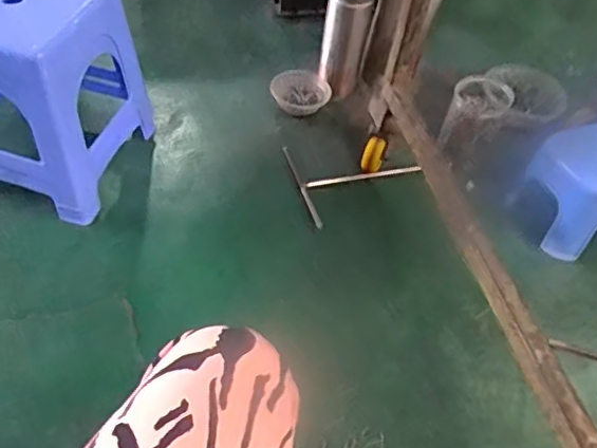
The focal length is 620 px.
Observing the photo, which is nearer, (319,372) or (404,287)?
(319,372)

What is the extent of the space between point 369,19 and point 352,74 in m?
0.121

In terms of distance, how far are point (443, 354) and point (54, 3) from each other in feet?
2.438

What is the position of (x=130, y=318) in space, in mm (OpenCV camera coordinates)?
(-244, 138, 884)

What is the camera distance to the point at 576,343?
2.992 ft

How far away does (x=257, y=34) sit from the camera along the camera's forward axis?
4.850 ft

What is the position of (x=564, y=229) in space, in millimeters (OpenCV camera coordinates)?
(423, 10, 993)

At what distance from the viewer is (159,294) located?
2.984 feet

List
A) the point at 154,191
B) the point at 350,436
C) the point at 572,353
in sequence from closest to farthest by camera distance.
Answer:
the point at 350,436, the point at 572,353, the point at 154,191

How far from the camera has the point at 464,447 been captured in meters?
0.798

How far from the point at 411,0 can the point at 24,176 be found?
0.643m

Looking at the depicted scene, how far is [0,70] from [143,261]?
13.14 inches

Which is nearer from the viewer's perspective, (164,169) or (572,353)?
(572,353)

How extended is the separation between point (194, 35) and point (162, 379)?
4.065 ft

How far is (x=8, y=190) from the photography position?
3.173 ft

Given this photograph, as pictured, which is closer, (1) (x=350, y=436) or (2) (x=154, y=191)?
(1) (x=350, y=436)

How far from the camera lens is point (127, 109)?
3.388ft

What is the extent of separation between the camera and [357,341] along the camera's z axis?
878 millimetres

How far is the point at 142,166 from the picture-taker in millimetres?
1053

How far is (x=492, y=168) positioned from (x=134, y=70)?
0.628 metres

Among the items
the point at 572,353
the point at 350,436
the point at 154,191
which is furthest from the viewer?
the point at 154,191

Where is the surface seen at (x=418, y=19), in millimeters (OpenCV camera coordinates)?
(181, -307, 946)

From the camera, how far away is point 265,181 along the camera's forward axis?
1081 millimetres
